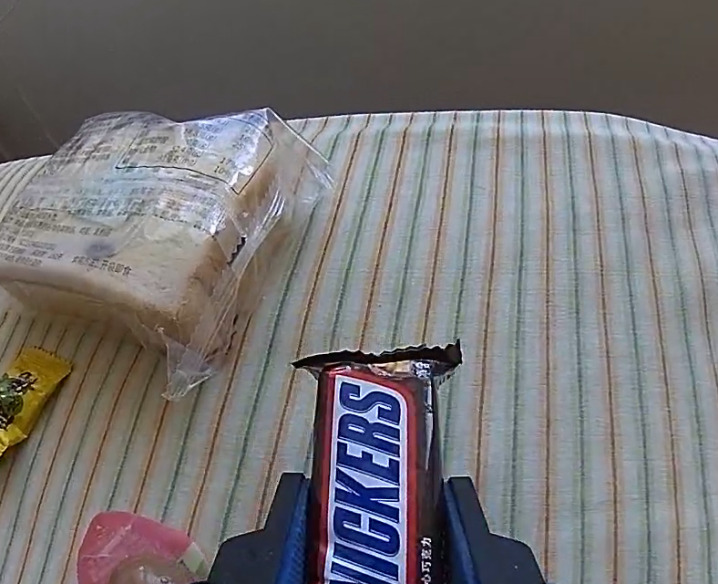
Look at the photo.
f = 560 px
Need depth of the spot at column 133, row 185 from the camera.
(a) 54.0 centimeters (b) 97.3 centimeters (c) 30.0 centimeters (d) 16.6 centimeters

d

Camera-to-spot at column 530, row 491 range?
(a) 4.0 centimeters (b) 7.3 centimeters (c) 13.3 centimeters (d) 2.2 centimeters

c

Report the depth value at the spot at column 635, row 307.
(a) 9.3 centimeters (b) 28.4 centimeters (c) 5.4 centimeters (d) 16.3 centimeters

d

